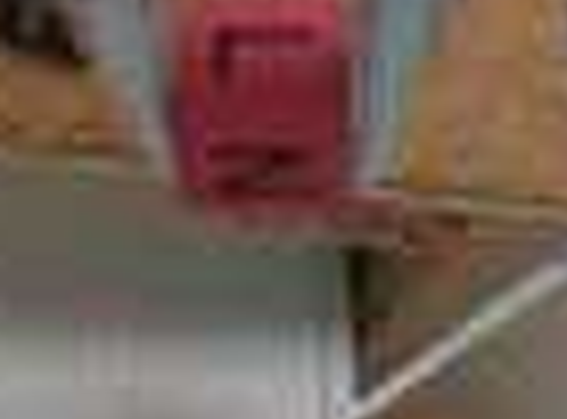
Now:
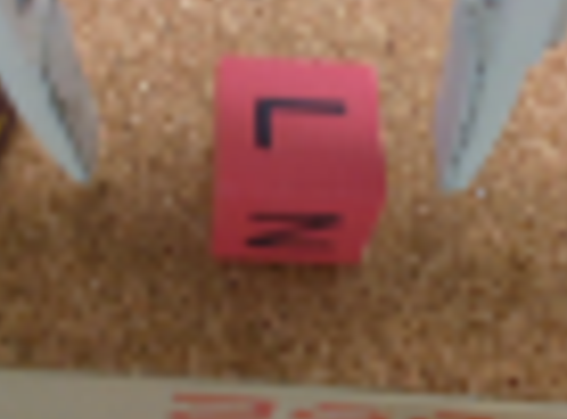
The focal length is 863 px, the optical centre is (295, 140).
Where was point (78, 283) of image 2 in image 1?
hidden
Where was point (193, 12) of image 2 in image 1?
out of view
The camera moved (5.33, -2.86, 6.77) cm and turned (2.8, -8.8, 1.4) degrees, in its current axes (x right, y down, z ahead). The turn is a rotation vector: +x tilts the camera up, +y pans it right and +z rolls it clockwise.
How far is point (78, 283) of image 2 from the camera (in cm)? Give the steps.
Same point in image 1: hidden, so can't triangulate
Estimated depth ≈ 19.3 cm
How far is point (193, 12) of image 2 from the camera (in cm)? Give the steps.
Same point in image 1: out of view, so can't triangulate
Estimated depth ≈ 23.8 cm
